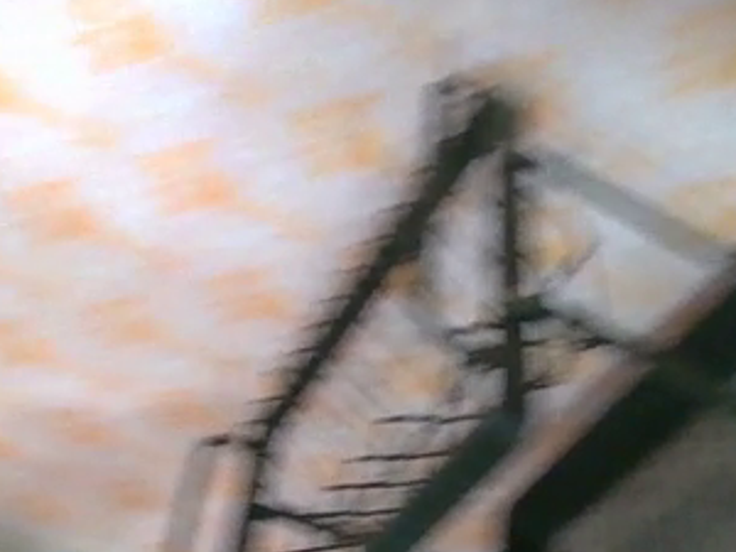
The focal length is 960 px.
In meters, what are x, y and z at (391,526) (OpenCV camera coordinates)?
(0.008, 0.088, 0.329)

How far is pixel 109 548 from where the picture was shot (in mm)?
872

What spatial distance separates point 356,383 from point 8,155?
0.851 feet

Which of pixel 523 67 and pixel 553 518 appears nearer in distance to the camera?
pixel 523 67

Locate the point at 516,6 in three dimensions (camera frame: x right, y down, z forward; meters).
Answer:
(0.068, -0.122, 0.447)

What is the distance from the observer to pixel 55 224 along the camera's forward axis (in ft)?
1.93

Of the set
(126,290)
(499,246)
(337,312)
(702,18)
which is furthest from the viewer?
(126,290)

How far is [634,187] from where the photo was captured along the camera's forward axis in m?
0.51

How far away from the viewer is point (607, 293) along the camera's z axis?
56.0cm

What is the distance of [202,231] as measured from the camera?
0.57 m

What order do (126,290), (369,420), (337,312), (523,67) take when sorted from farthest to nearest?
(369,420) → (126,290) → (337,312) → (523,67)

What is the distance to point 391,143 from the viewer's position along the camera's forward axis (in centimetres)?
51.2

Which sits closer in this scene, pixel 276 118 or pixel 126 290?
pixel 276 118

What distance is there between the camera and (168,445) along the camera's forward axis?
74.0 centimetres

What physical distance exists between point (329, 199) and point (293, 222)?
29 millimetres

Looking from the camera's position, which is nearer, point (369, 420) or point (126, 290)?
point (126, 290)

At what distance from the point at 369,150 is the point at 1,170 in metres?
0.22

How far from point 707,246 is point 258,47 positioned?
0.26 metres

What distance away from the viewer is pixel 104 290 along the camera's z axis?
62.4cm

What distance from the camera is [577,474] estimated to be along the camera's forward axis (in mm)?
620

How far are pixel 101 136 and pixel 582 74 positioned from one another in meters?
0.26

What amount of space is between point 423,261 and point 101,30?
212mm

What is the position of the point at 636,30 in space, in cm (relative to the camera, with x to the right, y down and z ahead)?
(12.3, -11.1, 44.6)
